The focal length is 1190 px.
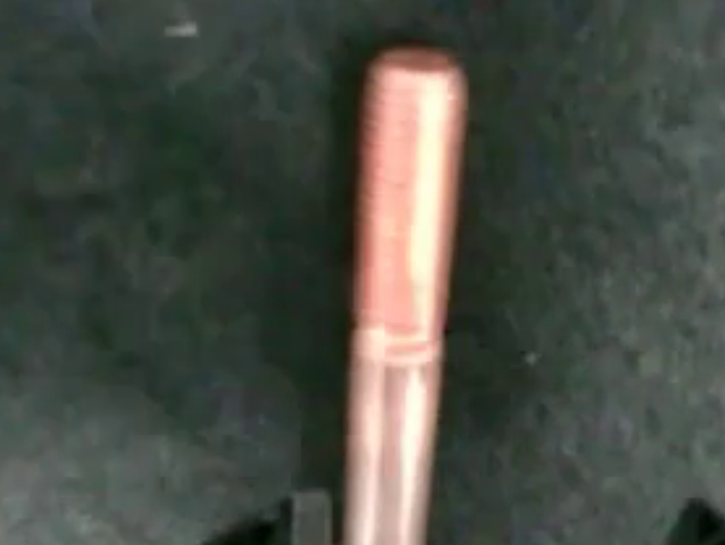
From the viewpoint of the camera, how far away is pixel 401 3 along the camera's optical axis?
0.10 metres

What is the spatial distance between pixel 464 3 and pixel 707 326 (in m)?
0.04

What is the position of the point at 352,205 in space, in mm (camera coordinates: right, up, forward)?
(-1, 6, 115)

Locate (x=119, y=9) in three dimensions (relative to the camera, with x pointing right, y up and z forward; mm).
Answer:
(-21, 23, 107)

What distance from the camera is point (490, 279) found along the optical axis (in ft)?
0.39

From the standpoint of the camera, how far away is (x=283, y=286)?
4.75 inches

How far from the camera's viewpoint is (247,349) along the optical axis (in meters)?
0.13

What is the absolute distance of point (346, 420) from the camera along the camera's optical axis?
0.13 meters

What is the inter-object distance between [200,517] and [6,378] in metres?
0.03

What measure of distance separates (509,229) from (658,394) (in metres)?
0.03

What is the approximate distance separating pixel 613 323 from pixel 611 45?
0.03 metres

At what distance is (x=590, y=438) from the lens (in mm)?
128

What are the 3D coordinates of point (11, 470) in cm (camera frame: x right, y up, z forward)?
(-4.0, -2.3, 13.7)

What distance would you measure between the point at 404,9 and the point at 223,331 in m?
0.04

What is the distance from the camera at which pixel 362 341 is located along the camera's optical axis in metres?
0.12

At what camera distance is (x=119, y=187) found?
0.12 metres

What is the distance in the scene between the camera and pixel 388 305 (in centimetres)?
11.3
